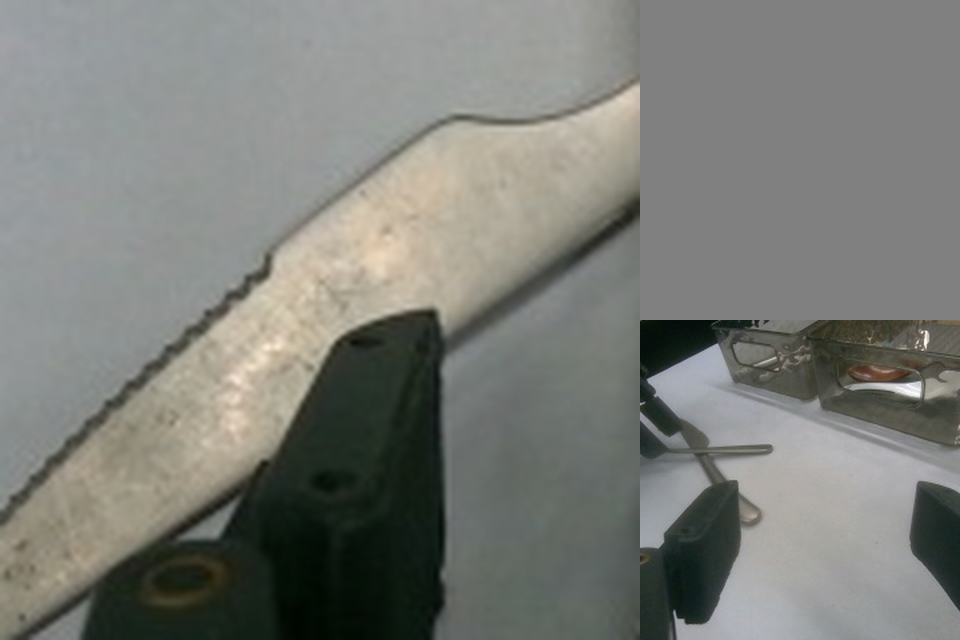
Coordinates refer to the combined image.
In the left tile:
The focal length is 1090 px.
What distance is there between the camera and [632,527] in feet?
0.386

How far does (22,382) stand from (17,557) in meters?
0.019

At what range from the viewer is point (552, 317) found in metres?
0.119

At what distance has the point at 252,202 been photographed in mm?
125

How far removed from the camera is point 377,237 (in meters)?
0.122

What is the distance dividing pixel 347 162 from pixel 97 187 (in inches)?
1.10

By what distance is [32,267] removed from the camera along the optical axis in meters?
0.129

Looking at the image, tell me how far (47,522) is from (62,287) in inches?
1.02

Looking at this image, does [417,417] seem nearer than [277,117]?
Yes

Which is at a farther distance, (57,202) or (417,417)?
(57,202)

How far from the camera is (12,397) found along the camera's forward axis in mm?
129

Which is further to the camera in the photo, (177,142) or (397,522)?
(177,142)

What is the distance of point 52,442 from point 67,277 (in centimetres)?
1.8

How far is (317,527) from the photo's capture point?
7.0cm

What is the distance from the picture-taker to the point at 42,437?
0.128 m

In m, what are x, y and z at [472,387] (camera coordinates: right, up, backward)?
(0.017, -0.008, -0.121)

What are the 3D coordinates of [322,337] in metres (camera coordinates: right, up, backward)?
(0.001, -0.002, -0.122)
